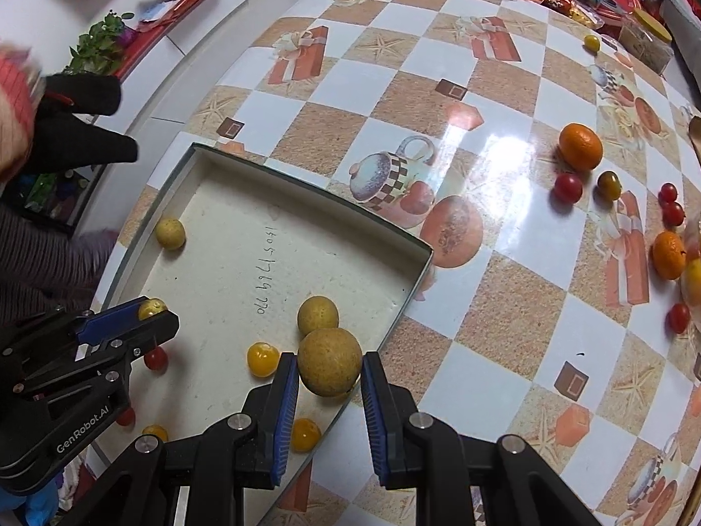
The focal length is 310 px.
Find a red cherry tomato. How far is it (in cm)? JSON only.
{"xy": [154, 360], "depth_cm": 21.3}
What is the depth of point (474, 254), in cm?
18.8
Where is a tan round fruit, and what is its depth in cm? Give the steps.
Location: (328, 360)
Edge pixels: (327, 328), (332, 396)
Apparent size = sqrt((332 - 327)**2 + (396 - 328)**2) = 68 px
Real size ~ 2.6 cm
Depth = focal length * real size / apparent size = 310 * 2.6 / 68 = 11.9 cm
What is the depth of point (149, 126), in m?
1.152
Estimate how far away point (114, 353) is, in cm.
12.6
